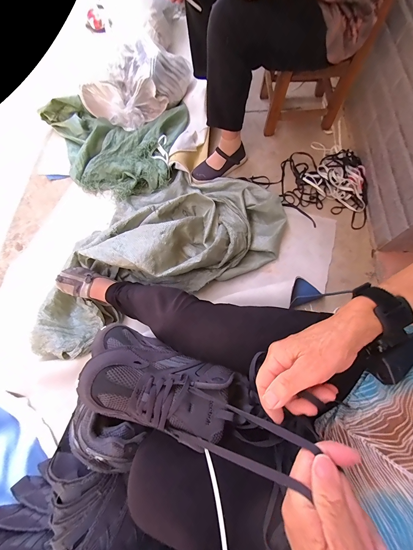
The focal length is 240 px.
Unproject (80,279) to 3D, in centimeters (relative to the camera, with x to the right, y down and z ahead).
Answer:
(-34.8, 1.3, 66.9)

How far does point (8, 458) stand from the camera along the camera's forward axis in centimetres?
64.7

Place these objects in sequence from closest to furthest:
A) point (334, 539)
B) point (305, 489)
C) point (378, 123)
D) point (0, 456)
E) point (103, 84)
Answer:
1. point (334, 539)
2. point (305, 489)
3. point (0, 456)
4. point (378, 123)
5. point (103, 84)

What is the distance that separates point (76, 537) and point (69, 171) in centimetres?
109.6

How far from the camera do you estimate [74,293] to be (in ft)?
2.196

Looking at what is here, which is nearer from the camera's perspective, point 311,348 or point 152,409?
point 311,348

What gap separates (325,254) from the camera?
81.0 cm

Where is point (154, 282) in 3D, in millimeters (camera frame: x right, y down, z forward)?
(-171, 25, 790)

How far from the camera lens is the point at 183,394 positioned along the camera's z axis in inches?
12.97

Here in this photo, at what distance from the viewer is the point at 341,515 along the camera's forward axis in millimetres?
174

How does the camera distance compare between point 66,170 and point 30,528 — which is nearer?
point 30,528

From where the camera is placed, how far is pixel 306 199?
2.935 ft

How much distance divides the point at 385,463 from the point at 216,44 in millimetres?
874

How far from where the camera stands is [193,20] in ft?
2.714

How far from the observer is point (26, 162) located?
1144mm

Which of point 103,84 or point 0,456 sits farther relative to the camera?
point 103,84

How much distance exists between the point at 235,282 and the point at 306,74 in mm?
757

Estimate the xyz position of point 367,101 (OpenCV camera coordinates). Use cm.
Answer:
(60.2, -64.8, 90.3)

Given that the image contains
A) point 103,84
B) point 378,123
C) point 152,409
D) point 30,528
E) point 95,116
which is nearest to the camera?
point 152,409

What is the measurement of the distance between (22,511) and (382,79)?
154.2 centimetres

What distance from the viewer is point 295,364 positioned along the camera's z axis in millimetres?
237

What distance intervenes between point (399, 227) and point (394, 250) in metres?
0.110

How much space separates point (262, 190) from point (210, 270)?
13.88 inches
